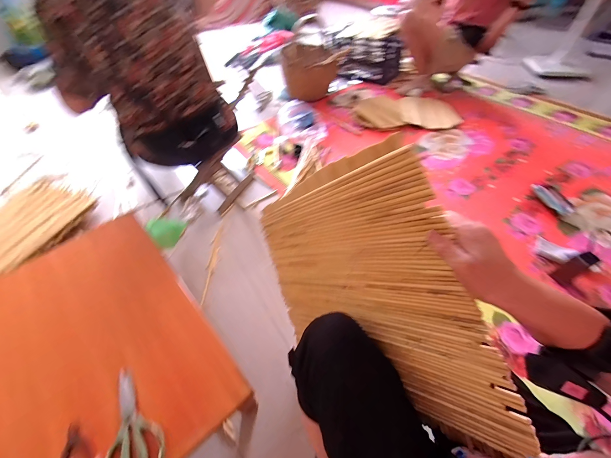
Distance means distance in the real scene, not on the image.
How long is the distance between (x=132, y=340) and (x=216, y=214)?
0.658 m

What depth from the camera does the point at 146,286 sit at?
2.301ft

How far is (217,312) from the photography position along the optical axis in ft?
2.986

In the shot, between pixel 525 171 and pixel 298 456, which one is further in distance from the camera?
pixel 525 171

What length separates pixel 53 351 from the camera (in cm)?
60.7

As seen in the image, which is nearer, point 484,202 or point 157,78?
point 157,78

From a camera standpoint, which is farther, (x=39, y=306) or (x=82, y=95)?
(x=82, y=95)

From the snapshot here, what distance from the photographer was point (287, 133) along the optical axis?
1518 mm

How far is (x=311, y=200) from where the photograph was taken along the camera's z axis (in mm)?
521

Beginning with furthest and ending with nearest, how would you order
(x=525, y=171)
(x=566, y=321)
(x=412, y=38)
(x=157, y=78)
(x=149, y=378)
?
(x=412, y=38) > (x=525, y=171) > (x=157, y=78) > (x=149, y=378) > (x=566, y=321)

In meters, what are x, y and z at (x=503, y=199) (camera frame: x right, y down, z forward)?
(0.862, -0.128, 1.158)

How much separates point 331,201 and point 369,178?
10.4 centimetres

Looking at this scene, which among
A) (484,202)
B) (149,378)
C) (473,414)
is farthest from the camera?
(484,202)

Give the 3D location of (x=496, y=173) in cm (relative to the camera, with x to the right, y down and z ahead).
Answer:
(90.2, -26.2, 125.5)

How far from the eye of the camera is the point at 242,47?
232.9cm

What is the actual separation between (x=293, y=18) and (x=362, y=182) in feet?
8.562

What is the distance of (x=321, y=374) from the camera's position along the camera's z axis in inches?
18.27

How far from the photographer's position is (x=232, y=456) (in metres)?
0.652

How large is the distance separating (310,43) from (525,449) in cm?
226.7

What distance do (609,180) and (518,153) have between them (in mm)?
354

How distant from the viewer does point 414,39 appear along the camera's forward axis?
1612 mm

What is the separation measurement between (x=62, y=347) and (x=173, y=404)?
32.6cm

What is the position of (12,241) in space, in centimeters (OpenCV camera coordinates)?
(-122.5, 5.0, 110.5)
